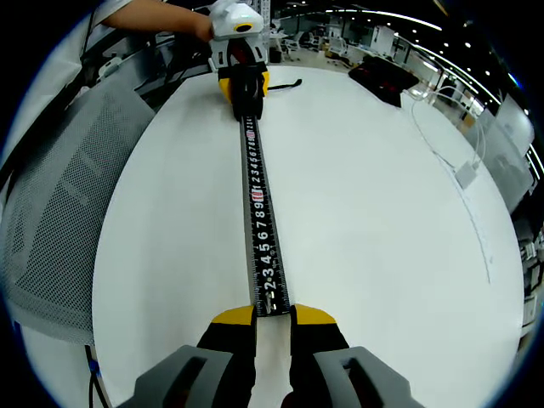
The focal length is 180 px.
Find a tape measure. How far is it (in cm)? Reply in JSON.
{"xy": [270, 297], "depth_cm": 11.6}
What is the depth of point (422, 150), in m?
0.248
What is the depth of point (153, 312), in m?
0.115
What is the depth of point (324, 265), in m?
0.147
